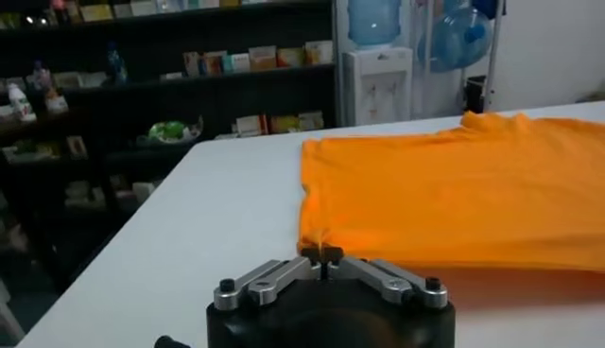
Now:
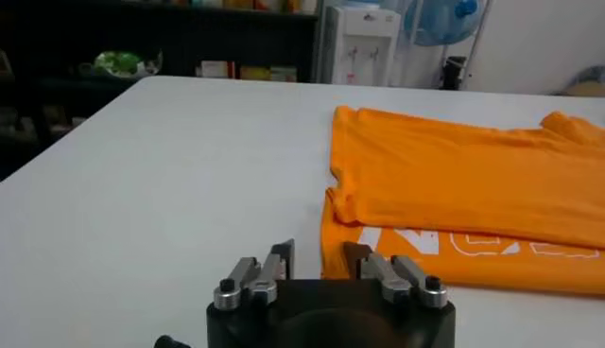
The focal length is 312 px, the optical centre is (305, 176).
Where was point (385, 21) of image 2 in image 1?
[398, 58]
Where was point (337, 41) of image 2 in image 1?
[356, 82]
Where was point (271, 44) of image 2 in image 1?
[296, 94]
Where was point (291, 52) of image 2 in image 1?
[315, 98]
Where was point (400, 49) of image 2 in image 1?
[417, 79]
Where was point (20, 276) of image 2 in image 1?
[140, 298]
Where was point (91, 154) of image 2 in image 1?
[168, 212]
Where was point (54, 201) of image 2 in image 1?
[150, 248]
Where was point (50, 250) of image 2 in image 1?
[154, 280]
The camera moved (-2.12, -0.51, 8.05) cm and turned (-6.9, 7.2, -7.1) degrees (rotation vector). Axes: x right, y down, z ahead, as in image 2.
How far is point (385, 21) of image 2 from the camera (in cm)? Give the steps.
In image 1: (398, 58)
Lens distortion: small
Without the rotation = (398, 58) rotated by (6.9, -7.2, 7.1) degrees = (377, 28)
Parallax in x = 377 - 385 = -8 px, too small to triangulate
Depth by eye ≈ 141.7 cm
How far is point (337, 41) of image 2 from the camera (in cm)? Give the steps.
In image 1: (356, 82)
Lens distortion: small
Without the rotation = (356, 82) rotated by (6.9, -7.2, 7.1) degrees = (332, 46)
Parallax in x = 332 - 337 = -5 px, too small to triangulate
Depth by eye ≈ 143.9 cm
